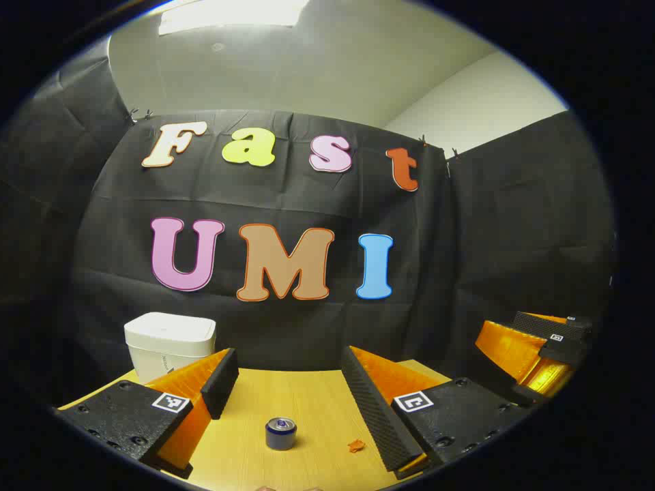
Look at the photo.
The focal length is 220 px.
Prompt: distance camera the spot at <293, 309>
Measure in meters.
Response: 0.731 m.

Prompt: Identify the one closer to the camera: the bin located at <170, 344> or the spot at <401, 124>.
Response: The bin located at <170, 344>.

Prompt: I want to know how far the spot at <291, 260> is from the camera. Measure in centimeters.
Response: 72.6 cm.

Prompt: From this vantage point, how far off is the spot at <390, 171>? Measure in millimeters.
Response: 867 mm.

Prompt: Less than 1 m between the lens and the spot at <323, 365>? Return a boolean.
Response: True

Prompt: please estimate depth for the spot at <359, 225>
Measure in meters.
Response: 0.816 m.

